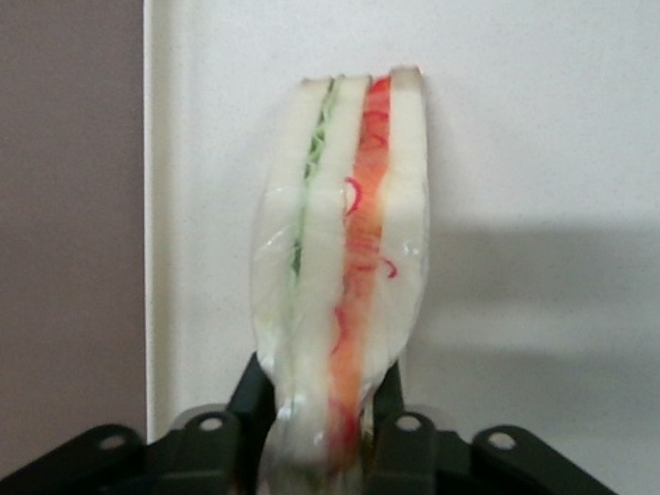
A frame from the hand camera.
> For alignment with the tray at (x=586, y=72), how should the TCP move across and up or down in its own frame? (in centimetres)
The gripper should go 9.5 cm right and 9.5 cm up.
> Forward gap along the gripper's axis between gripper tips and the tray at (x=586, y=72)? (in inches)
Approx. 2.2 in.
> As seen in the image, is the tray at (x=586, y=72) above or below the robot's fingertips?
The tray at (x=586, y=72) appears above the robot's fingertips in the image.
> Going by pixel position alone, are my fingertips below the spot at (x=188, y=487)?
No.
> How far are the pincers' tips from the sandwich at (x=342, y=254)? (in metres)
0.041 m, roughly.
